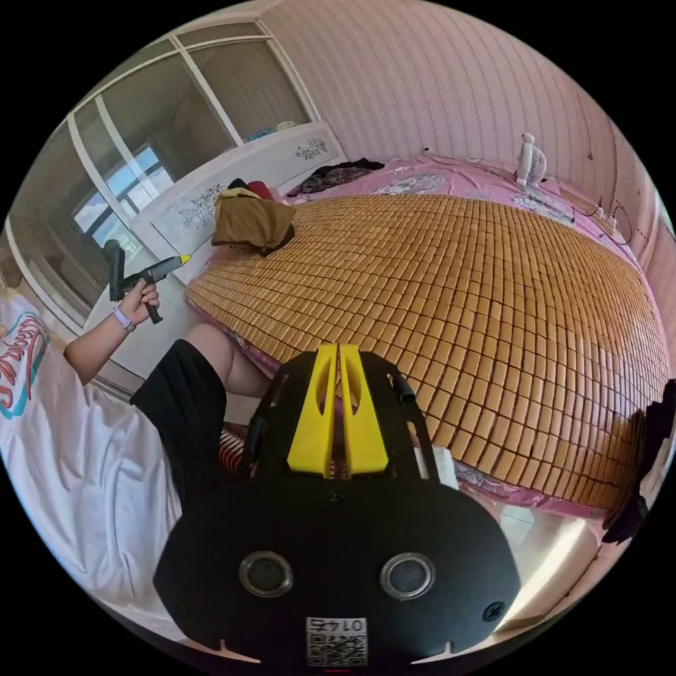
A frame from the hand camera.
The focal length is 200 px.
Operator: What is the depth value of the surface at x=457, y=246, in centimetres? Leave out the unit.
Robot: 36
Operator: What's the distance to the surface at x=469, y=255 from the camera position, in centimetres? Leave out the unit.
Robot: 33
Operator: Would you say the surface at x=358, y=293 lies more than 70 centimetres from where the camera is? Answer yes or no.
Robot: no
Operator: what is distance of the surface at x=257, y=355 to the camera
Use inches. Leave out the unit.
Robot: 17
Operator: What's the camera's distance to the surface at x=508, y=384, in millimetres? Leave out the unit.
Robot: 202
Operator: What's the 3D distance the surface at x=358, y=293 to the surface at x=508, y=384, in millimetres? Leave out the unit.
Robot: 293
